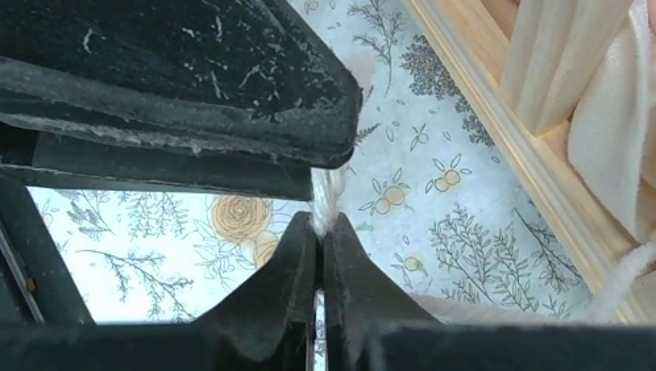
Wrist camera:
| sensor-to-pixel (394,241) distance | 34.2 centimeters |
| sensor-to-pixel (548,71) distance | 17.9 centimeters |
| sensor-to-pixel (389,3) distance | 39.6 centimeters |
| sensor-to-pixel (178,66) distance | 8.5 centimeters |
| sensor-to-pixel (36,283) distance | 38.0 centimeters |
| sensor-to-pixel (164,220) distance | 37.3 centimeters |
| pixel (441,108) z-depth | 36.4 centimeters |
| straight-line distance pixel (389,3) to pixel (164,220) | 21.5 centimeters |
